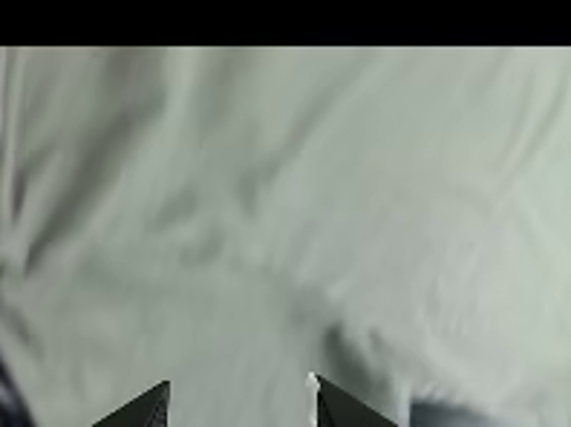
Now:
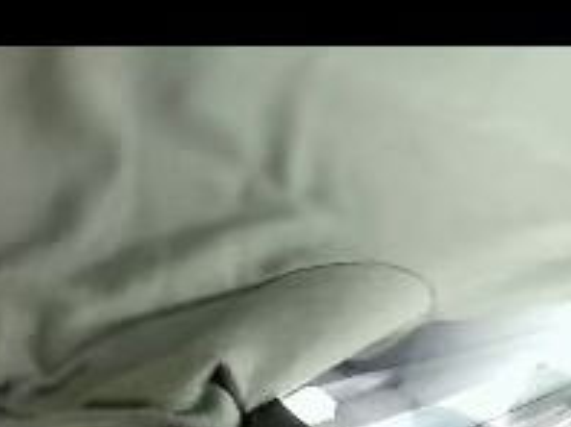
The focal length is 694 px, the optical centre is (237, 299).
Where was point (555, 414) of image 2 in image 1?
out of view
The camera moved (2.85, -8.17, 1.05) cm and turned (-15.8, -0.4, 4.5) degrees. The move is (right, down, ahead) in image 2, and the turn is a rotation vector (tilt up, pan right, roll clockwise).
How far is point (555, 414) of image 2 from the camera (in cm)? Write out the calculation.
Same point in image 1: out of view, so can't triangulate
Estimated depth ≈ 75.9 cm
